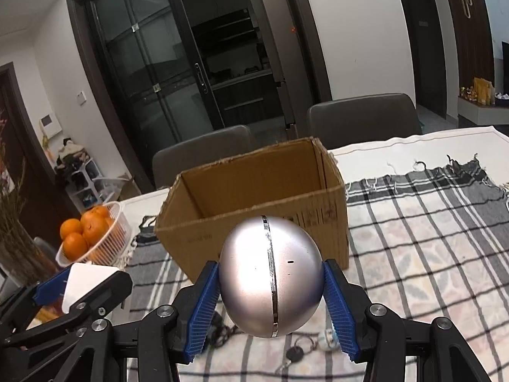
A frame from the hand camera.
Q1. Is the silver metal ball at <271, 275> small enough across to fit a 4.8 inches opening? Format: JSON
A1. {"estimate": true}

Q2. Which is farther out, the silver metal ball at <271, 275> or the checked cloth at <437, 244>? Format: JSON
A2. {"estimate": "checked cloth"}

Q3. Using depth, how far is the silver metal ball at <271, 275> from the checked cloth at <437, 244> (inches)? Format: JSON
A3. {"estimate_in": 13.1}

